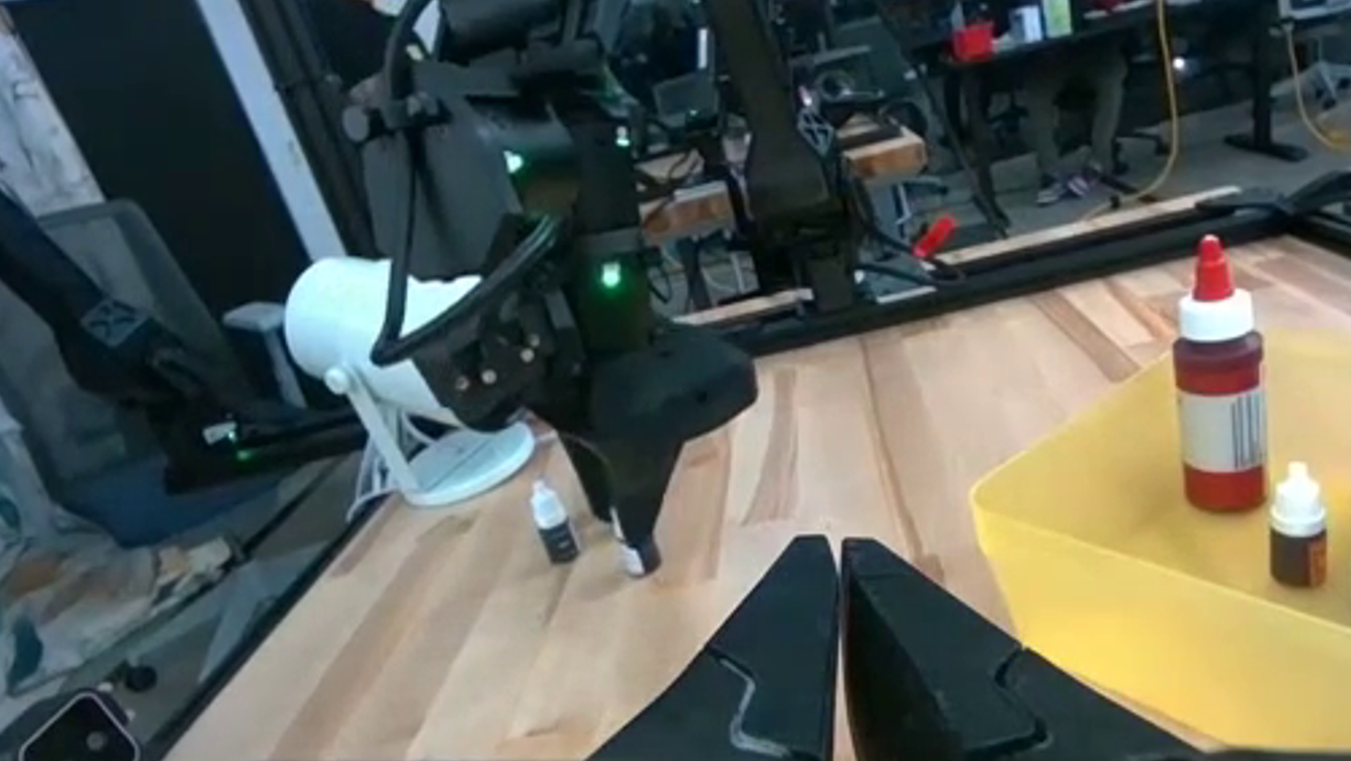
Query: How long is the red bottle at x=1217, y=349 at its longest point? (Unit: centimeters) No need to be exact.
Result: approx. 12 centimeters
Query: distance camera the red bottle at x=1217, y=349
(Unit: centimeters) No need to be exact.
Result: approx. 36 centimeters
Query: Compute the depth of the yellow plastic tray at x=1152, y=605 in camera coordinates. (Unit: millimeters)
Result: approx. 272 millimeters
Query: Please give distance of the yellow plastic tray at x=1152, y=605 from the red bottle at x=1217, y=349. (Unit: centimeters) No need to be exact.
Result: approx. 14 centimeters
